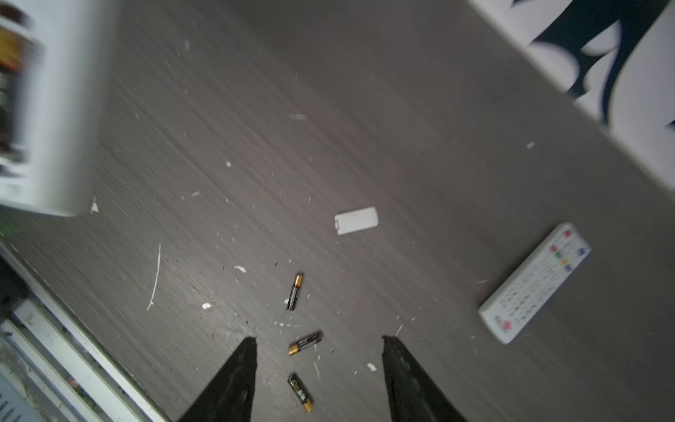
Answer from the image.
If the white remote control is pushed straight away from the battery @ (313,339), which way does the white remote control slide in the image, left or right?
right

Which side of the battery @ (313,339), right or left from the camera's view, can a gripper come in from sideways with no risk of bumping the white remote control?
left

